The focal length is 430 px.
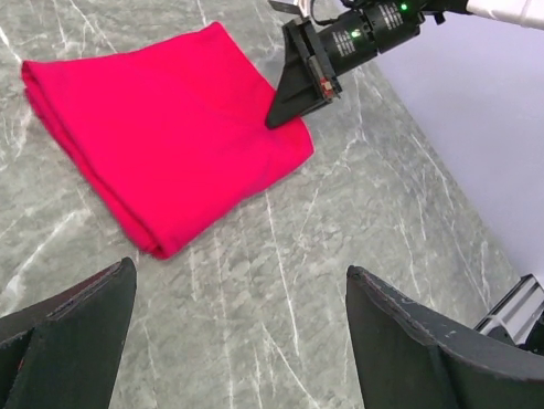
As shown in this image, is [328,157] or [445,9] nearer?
[445,9]

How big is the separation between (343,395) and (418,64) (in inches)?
24.42

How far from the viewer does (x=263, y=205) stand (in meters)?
0.501

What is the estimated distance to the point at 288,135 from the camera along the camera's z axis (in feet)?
1.818

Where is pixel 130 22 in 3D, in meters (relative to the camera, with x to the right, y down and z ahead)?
(-0.174, -0.224, 0.533)

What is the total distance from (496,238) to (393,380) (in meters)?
0.766

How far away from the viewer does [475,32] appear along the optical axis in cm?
73.6

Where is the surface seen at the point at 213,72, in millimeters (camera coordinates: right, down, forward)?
(-74, -165, 545)

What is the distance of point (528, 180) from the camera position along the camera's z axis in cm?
73.4

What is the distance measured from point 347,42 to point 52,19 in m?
0.326

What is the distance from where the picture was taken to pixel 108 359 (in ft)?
0.394

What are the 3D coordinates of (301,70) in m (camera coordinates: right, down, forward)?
(0.035, -0.158, 0.516)

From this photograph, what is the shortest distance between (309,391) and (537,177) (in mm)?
555

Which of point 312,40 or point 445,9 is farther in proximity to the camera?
point 312,40

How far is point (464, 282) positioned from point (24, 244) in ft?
1.901

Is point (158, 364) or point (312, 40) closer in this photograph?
point (158, 364)

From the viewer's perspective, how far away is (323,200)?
564mm

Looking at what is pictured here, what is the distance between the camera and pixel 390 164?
0.694 metres

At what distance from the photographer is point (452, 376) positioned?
0.069 meters

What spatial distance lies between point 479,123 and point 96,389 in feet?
2.594

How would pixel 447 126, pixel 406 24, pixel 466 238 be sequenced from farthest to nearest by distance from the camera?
pixel 447 126
pixel 466 238
pixel 406 24

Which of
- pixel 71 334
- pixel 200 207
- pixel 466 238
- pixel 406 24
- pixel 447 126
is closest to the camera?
pixel 71 334

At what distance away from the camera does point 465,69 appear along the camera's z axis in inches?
29.87
